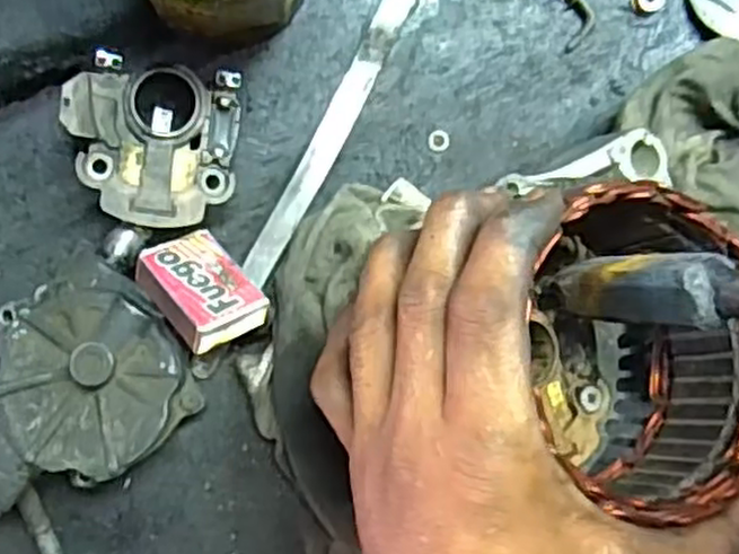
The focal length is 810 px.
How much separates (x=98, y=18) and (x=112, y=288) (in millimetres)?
129

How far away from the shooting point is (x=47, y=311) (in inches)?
13.21

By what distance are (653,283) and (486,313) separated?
0.242ft

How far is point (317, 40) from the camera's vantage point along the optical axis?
37.5 centimetres

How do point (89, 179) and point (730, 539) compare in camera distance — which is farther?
point (89, 179)

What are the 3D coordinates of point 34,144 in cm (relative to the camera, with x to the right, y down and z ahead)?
(-16.0, -6.3, 37.6)

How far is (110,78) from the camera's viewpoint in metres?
0.346

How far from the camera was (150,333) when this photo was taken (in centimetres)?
33.9

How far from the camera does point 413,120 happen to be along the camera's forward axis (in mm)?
383

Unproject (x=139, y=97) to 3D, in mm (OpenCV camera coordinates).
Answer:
(-99, -77, 343)

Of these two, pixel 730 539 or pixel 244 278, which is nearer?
pixel 730 539

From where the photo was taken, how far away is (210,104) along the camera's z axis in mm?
354

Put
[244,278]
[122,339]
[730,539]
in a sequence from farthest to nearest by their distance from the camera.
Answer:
[244,278]
[122,339]
[730,539]

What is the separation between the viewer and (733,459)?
285 mm

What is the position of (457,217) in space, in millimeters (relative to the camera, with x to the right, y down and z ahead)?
(28, -19, 262)

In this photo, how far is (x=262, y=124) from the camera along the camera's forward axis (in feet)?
1.249

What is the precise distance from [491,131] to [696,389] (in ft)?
0.476

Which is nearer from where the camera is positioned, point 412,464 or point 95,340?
point 412,464

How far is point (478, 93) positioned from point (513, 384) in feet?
0.617

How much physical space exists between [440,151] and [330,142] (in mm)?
53

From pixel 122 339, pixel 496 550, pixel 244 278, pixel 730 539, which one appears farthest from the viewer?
pixel 244 278

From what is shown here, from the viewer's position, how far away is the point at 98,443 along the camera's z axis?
1.101ft
